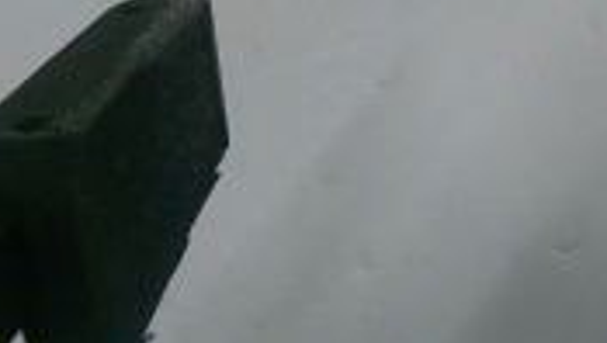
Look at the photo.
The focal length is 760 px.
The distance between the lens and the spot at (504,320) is 123 millimeters.
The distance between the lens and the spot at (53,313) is 83 millimeters.
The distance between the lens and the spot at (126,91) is 86 millimeters.
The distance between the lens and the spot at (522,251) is 127 millimeters.
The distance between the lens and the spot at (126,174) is 86 millimeters.
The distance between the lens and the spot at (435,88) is 152 millimeters.
